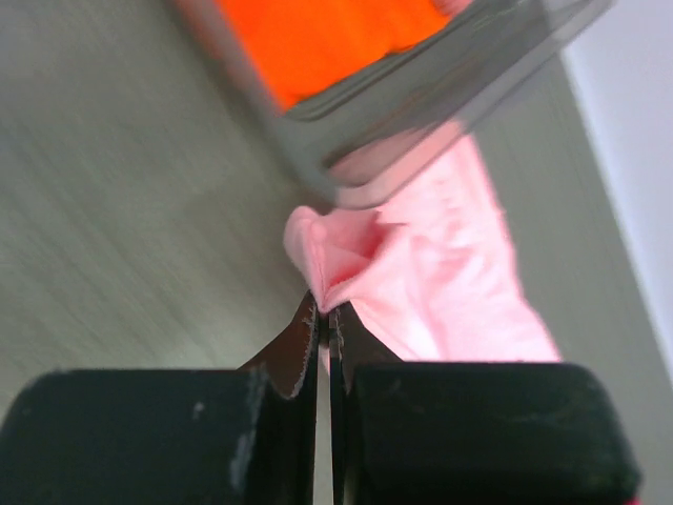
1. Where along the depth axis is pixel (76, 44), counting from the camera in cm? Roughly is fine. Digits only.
24
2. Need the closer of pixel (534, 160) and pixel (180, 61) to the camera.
pixel (180, 61)
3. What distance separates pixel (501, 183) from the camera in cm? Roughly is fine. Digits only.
44
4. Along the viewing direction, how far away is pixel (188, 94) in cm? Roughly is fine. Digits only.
28
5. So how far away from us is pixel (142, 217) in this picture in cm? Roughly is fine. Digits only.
26
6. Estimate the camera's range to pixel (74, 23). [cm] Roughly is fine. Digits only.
24
